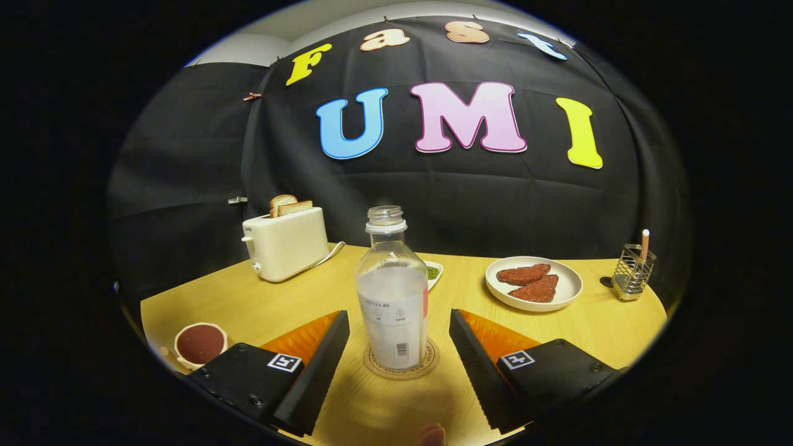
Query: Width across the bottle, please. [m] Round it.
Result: about 0.05 m
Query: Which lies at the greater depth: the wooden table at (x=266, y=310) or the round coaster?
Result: the wooden table
